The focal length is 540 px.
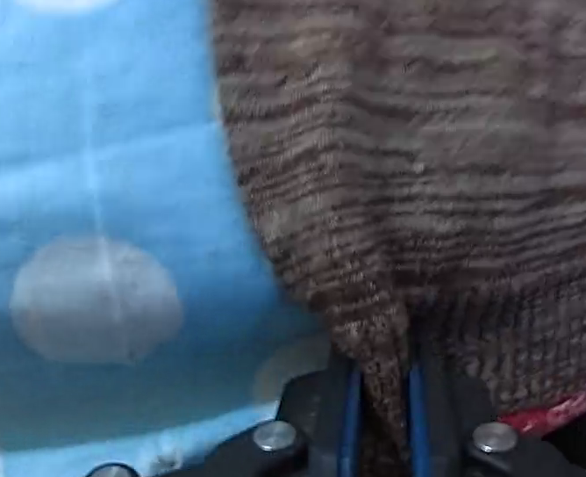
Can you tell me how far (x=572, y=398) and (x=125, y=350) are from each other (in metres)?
0.096

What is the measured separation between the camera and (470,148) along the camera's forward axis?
0.343 ft

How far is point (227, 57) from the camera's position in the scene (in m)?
0.094

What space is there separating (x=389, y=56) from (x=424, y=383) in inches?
2.53

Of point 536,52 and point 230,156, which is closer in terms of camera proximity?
point 230,156

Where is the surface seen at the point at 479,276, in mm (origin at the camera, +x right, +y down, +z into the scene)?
(37, 8, 102)

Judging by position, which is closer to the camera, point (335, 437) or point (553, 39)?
point (335, 437)

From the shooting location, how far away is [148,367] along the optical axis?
3.50 inches

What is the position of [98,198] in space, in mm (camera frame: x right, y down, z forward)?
(-33, -6, 86)

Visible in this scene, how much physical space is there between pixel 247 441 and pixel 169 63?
0.065 m

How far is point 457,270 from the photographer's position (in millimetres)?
100

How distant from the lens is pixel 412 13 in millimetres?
108

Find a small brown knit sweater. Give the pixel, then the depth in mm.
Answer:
[489, 19], 114 mm

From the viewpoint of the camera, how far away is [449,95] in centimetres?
10.6

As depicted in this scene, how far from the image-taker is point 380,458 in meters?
0.095

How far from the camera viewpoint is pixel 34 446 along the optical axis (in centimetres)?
8.6

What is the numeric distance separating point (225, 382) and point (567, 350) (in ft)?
0.246
